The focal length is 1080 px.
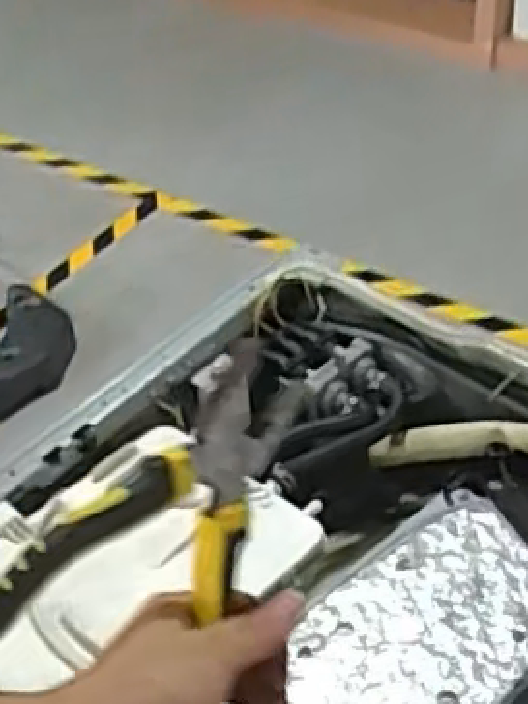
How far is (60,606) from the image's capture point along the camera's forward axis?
2.077ft

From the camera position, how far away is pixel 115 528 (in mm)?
414

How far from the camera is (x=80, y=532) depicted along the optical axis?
408 mm

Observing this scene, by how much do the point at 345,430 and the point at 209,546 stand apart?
1.029ft

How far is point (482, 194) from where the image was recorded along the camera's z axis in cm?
205.0

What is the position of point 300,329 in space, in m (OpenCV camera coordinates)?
(0.028, -0.015, 0.816)

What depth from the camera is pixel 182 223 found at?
199.7 cm

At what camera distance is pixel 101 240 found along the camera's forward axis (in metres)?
1.997

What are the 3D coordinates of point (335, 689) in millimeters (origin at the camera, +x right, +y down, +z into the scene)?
(38, 180, 557)

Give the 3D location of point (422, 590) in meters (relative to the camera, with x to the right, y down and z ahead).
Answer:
(0.092, 0.138, 0.612)

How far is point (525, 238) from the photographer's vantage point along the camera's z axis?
6.728 ft

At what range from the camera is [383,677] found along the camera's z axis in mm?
564

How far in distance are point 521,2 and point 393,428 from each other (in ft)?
4.590

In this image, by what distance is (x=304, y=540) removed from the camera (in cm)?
67.9

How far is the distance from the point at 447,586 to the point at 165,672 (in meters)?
0.259
